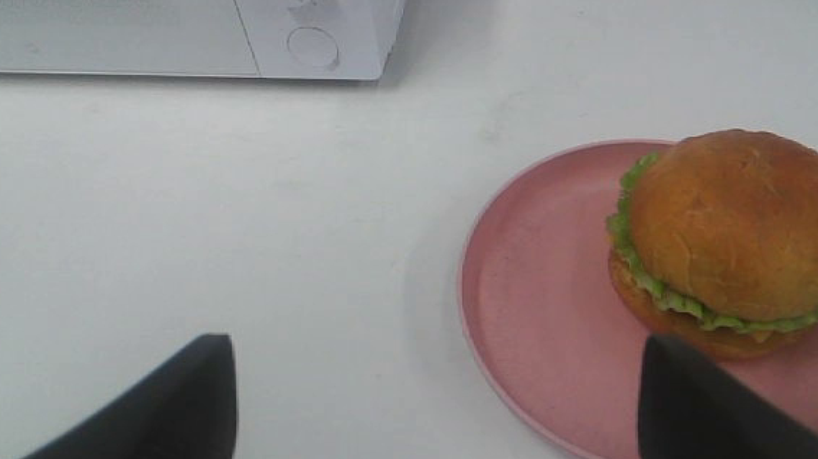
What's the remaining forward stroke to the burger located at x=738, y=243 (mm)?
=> Around 182 millimetres forward.
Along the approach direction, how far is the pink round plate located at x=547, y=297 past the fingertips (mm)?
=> 259 millimetres more.
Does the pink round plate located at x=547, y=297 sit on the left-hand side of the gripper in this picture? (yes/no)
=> No
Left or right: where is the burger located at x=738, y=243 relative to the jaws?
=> Pretty sure it's right.
